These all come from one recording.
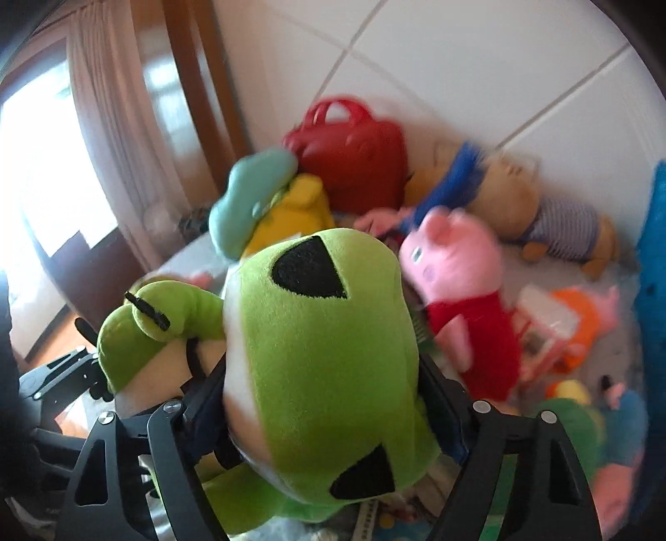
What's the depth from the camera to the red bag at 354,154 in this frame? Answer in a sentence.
Its depth is about 48.8 cm.
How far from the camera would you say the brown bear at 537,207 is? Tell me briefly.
34.6 cm, roughly.
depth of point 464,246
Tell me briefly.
Estimated at 20.0 cm.
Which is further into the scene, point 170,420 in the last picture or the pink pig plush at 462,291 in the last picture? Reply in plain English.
The pink pig plush at 462,291 in the last picture, I'd say.
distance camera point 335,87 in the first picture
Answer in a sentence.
Point 335,87 in the first picture sits about 53.2 cm away.
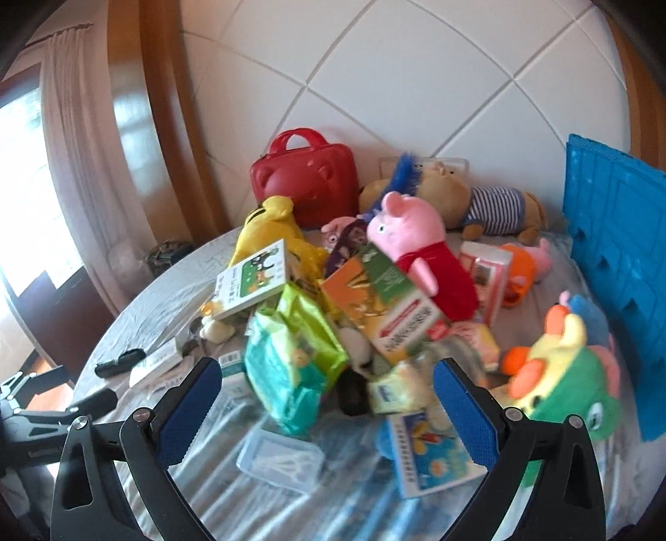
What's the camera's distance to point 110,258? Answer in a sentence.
Point 110,258 sits about 109.6 cm away.
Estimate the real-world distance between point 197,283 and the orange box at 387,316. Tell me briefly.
Straight line: 53.0 cm.
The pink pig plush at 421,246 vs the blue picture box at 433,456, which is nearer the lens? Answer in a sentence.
The blue picture box is in front.
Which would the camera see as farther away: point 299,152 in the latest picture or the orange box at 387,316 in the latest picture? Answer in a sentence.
That would be point 299,152 in the latest picture.
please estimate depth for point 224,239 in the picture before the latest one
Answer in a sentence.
It's 47.0 cm away.
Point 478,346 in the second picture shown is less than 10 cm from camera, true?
no
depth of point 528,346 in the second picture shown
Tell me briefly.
Roughly 28.9 cm.
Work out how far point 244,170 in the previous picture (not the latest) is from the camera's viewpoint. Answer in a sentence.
The camera is 42.7 cm from point 244,170 in the previous picture (not the latest).
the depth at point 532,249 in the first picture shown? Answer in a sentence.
The camera is 37.0 cm from point 532,249 in the first picture shown.
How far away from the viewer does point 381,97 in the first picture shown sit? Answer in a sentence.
That's 49.5 cm.
